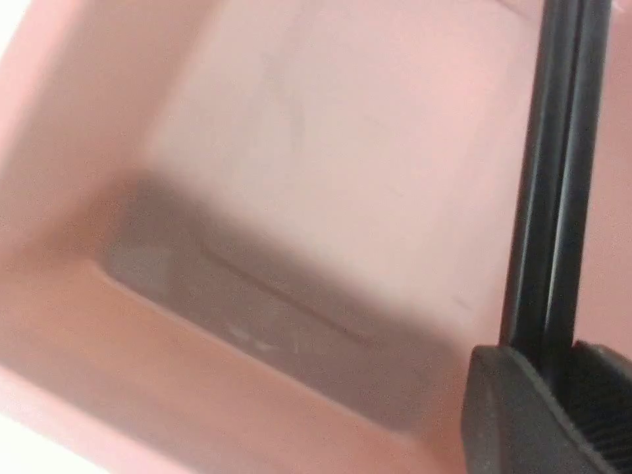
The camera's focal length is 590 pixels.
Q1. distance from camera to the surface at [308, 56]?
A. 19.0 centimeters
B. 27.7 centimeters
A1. B

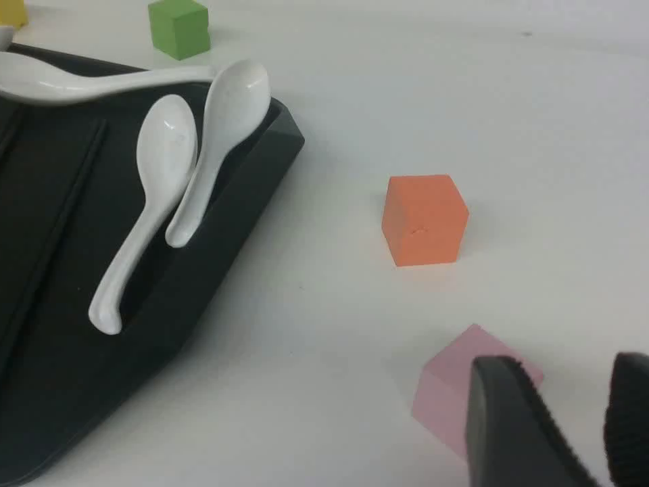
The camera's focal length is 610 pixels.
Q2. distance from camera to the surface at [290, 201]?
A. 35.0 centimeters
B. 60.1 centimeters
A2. A

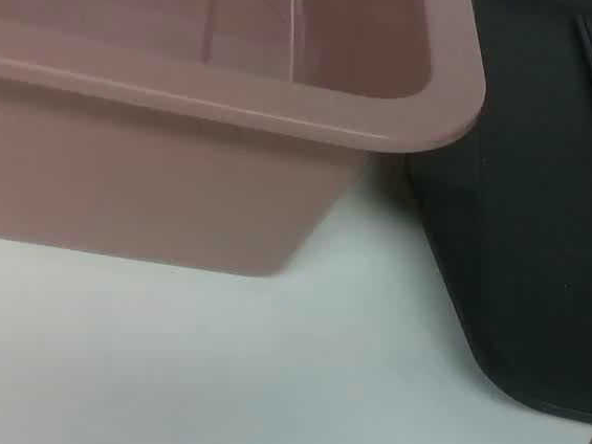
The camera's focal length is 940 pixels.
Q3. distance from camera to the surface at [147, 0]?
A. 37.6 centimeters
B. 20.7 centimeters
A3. A

